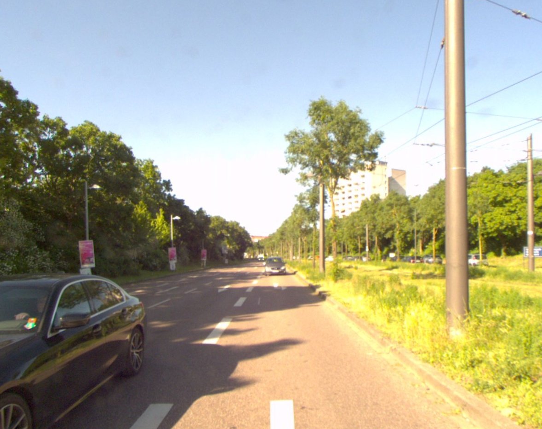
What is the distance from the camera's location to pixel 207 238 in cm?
7314

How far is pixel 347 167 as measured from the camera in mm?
17920

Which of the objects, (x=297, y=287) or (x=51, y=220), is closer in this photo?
(x=297, y=287)

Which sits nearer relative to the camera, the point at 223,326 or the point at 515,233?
the point at 223,326

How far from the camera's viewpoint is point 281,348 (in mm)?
7469

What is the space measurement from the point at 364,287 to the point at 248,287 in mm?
8919

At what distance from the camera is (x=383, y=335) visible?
761 centimetres

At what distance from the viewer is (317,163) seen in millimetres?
21126

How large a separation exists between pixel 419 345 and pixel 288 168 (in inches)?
619

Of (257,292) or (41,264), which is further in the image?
(41,264)

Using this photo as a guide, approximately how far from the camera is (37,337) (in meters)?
3.60

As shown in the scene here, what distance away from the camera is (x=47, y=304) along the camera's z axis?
157 inches

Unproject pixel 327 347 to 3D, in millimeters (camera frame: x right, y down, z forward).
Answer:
(1017, 2431, 7467)

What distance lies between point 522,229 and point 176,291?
135 feet

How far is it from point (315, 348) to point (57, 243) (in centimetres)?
2584

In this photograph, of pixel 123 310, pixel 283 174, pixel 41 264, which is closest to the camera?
pixel 123 310

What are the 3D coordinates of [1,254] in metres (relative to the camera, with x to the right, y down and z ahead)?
(-14.77, 2.22, 22.36)

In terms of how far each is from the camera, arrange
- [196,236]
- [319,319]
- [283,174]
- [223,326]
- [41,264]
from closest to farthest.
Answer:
[223,326] → [319,319] → [283,174] → [41,264] → [196,236]

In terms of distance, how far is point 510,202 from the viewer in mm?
48327

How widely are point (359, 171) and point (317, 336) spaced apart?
1022 cm

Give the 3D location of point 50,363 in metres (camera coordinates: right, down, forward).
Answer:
(-1.93, 1.29, 3.47)

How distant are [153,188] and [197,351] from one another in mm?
55033

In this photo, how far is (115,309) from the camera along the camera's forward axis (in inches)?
210
